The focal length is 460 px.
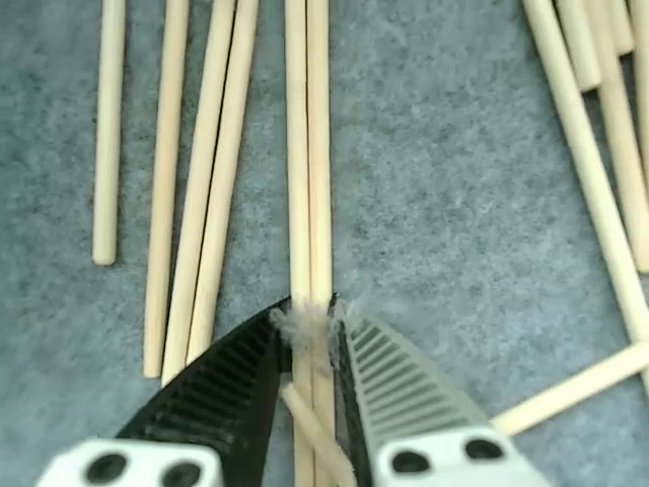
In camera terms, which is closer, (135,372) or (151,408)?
(151,408)

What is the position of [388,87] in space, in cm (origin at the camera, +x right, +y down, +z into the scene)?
(2.1, -4.4, 13.6)

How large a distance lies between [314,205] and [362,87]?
38 millimetres

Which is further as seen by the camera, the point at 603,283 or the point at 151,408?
the point at 603,283

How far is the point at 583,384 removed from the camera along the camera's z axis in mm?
131

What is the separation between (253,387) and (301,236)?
0.053 meters

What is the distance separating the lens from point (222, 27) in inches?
5.49

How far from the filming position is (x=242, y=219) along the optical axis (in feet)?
0.483

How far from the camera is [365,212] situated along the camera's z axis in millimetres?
140

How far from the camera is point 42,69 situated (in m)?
0.147

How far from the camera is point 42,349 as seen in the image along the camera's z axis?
0.515 ft

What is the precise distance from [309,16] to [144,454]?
11.9cm

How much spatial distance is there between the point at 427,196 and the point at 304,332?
5.4 cm

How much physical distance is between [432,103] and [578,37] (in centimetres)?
4.2

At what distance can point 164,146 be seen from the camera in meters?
0.144

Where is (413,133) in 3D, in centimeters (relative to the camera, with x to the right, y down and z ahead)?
(2.9, -3.1, 13.7)

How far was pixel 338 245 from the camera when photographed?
14.2 cm

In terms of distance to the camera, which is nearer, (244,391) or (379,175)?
(244,391)

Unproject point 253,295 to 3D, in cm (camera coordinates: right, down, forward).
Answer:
(-2.1, 1.9, 15.0)

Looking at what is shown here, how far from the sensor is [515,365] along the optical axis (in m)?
0.140

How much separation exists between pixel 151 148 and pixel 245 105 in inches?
1.34
